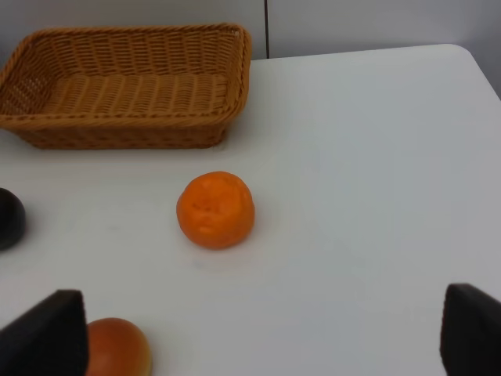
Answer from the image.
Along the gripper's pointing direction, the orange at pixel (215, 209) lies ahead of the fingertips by 28.2 cm.
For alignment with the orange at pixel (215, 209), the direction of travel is left.
